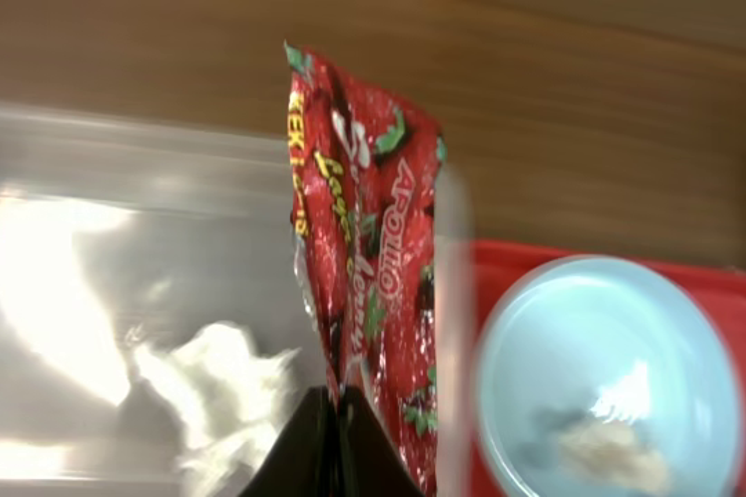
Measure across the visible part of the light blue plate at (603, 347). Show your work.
Actual span ≈ 17.3 cm
Opposite edges: (477, 376), (734, 376)
Apparent span = 734 − 477 = 257 px
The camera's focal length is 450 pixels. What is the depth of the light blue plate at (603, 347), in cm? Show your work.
Distance from the camera = focal length × actual span / apparent span = 450 × 17.3 / 257 = 30.3 cm
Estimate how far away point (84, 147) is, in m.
0.293
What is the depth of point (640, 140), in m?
0.357
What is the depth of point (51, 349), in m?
0.265
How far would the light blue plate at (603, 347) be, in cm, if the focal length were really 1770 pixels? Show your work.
Distance from the camera = focal length × actual span / apparent span = 1770 × 17.3 / 257 = 119.1 cm
